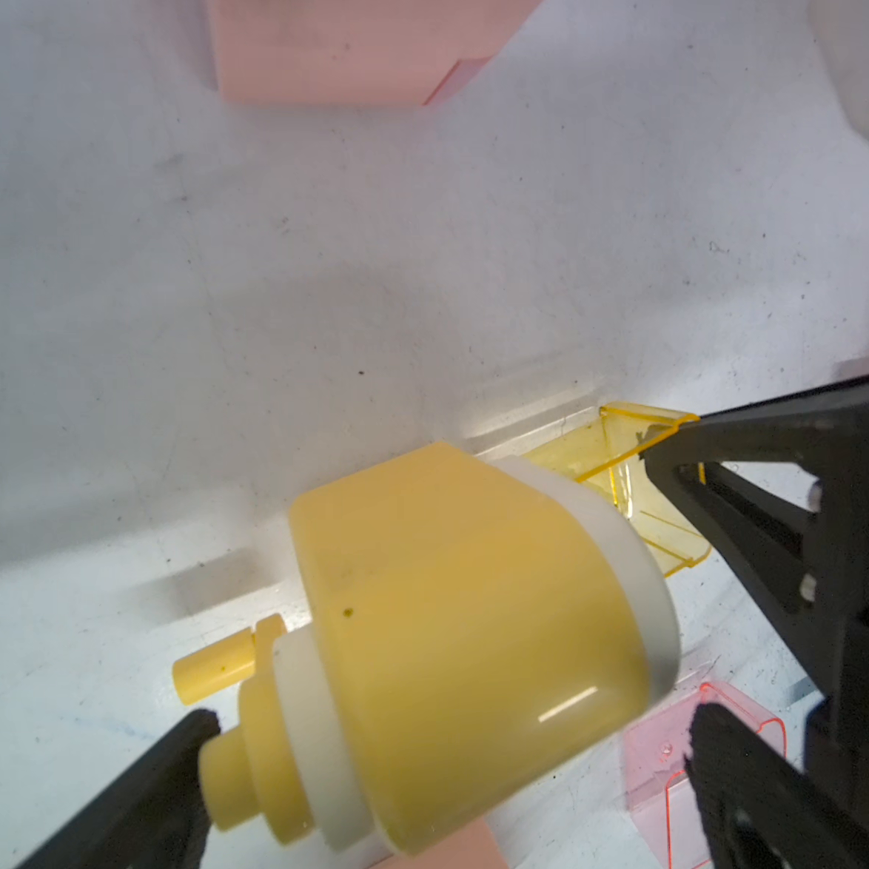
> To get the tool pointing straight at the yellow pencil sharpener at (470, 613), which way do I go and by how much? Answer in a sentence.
Shift it 0.7 cm right and 2.8 cm up.
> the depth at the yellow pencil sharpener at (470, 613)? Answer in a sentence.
I'd estimate 8.2 cm.
